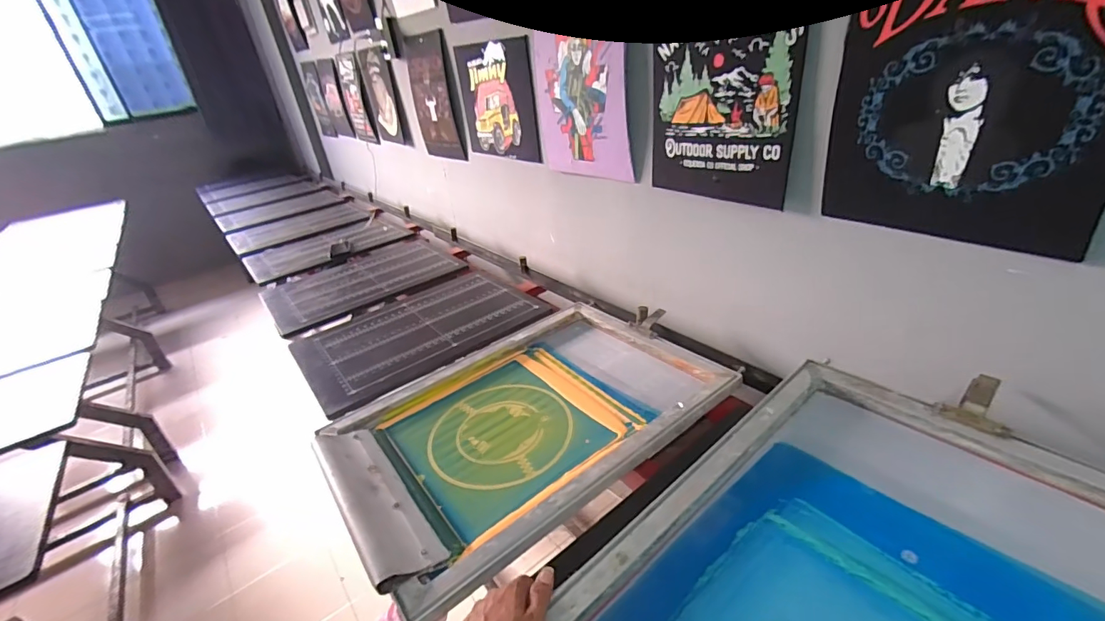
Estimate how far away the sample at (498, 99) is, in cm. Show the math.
Edges: (494, 39), (508, 158)
Real size ≈ 35.5 cm
Apparent size = √((508 - 494)² + (158 - 39)²) = 120 px
Focal length ≈ 470 px
Distance from the camera = focal length · real size / apparent size = 470 · 35.5 / 120 = 139.0 cm
